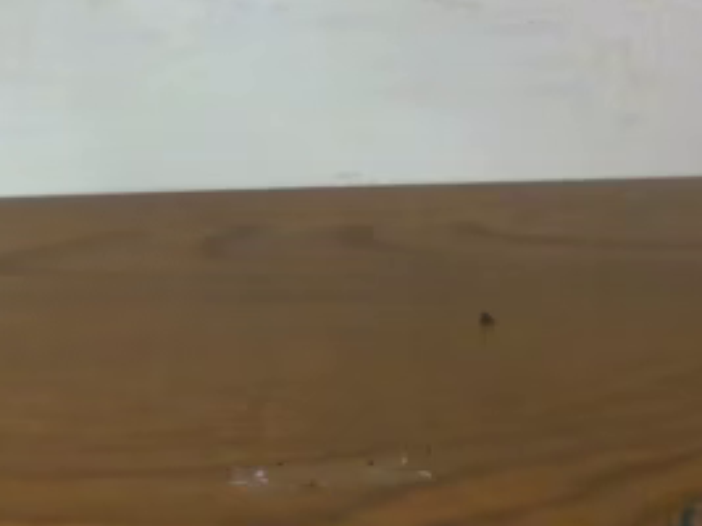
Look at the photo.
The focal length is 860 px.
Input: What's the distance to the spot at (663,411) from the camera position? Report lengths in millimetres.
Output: 403
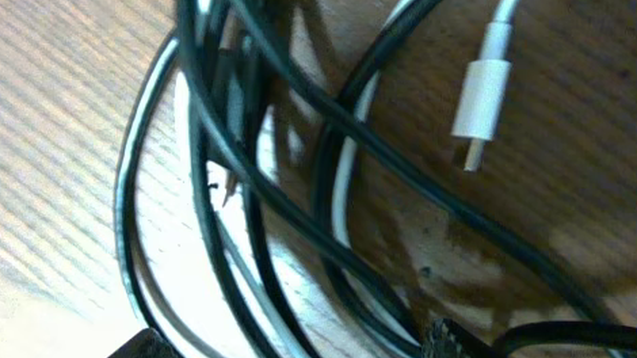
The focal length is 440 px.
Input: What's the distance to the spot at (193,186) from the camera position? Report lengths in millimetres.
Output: 118
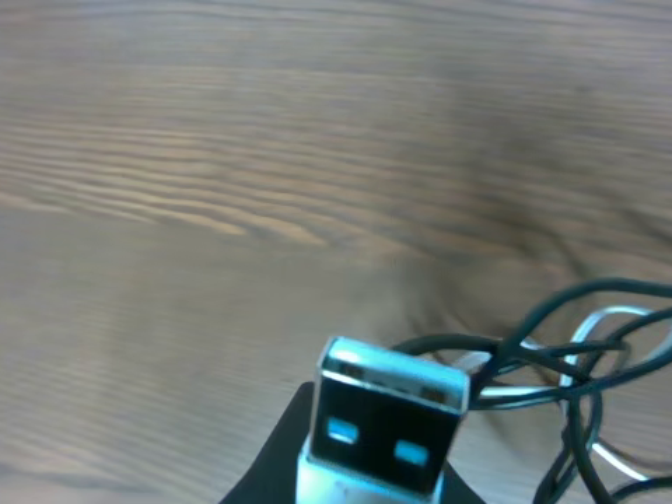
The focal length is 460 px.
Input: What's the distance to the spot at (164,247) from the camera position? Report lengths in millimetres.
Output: 345
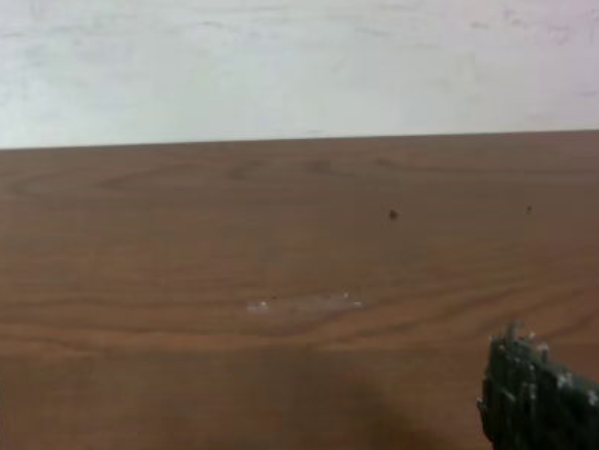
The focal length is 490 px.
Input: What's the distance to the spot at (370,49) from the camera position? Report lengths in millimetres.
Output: 573
